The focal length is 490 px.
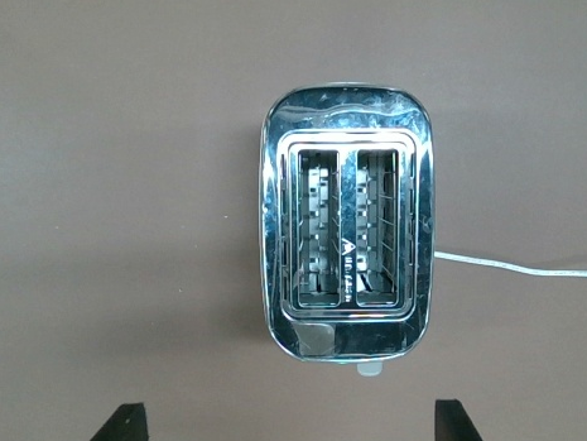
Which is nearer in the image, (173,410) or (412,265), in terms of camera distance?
(412,265)

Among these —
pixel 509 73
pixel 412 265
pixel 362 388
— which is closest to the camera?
pixel 412 265

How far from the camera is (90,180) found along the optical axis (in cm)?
61.2

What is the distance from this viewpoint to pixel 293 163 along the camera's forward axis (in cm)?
42.6

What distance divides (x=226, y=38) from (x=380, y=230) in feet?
1.005

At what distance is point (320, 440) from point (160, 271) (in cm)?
30.0

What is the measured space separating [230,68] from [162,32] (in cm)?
9.1

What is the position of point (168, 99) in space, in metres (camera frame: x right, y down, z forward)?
(-0.149, -0.145, 0.600)

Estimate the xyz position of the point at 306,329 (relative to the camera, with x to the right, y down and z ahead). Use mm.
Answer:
(12, 97, 436)

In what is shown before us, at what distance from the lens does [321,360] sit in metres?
0.442

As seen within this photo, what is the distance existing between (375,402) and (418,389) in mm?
58

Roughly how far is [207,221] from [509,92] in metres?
0.402

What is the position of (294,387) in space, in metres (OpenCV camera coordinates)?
(0.002, 0.215, 0.624)

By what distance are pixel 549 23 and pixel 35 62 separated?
619mm

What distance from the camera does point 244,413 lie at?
0.630 meters

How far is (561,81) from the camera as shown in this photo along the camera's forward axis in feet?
1.901

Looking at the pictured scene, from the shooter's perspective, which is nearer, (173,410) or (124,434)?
(124,434)

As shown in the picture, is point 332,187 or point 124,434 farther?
point 332,187

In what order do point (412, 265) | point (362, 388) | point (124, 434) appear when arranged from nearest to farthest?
point (124, 434)
point (412, 265)
point (362, 388)

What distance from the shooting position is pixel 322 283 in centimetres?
45.8

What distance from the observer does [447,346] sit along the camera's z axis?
612mm

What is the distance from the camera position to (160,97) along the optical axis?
0.600 metres

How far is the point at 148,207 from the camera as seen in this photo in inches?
24.09
